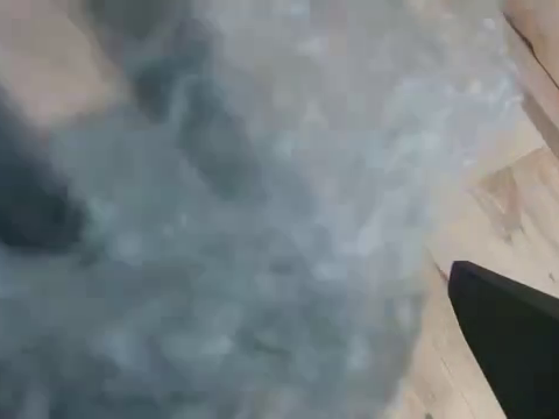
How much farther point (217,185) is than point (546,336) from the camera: 105 millimetres.
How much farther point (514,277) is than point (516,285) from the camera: 69 millimetres.
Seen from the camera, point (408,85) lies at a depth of 171 millimetres.
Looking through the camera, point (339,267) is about 164 millimetres away.
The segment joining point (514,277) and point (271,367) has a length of 109 millimetres.
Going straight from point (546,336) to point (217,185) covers 136 millimetres.
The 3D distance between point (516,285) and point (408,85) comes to 114 millimetres.
